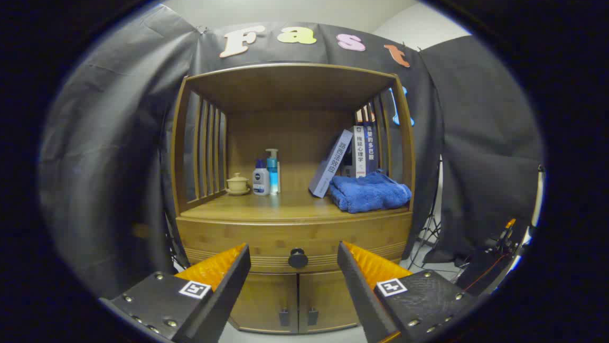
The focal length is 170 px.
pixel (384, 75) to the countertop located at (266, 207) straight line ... 0.48 m
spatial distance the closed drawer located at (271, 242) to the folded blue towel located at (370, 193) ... 0.23 m
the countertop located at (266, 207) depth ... 0.40 m
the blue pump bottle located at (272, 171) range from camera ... 0.59 m
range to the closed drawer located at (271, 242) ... 0.31 m
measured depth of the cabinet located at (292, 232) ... 0.31 m
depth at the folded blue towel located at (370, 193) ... 0.34 m
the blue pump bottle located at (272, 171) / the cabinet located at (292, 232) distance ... 0.32 m
